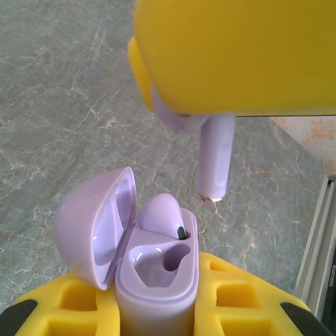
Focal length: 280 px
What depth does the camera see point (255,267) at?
about 14.1 in
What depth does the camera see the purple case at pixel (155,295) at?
about 2.3 in
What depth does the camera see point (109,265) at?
about 2.7 in
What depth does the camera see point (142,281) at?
about 2.5 in
